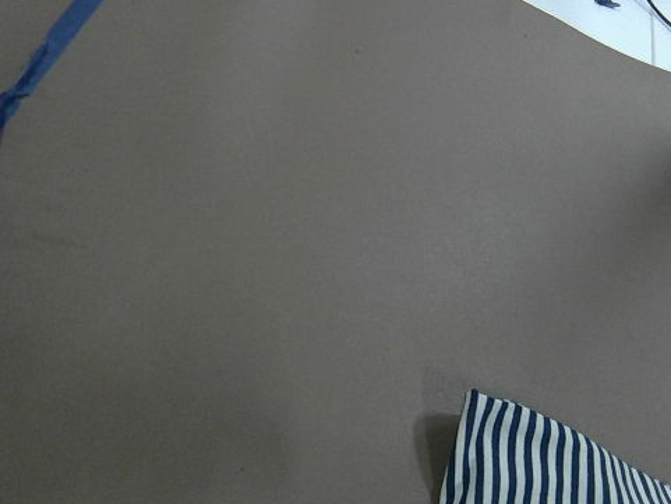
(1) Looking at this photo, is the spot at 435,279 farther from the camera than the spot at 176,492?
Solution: Yes.
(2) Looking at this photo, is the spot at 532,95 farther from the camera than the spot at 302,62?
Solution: Yes.
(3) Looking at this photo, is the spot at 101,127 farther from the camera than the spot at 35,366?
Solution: Yes.
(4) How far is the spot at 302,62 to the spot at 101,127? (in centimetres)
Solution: 10.7
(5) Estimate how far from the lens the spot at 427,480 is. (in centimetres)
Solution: 24.2
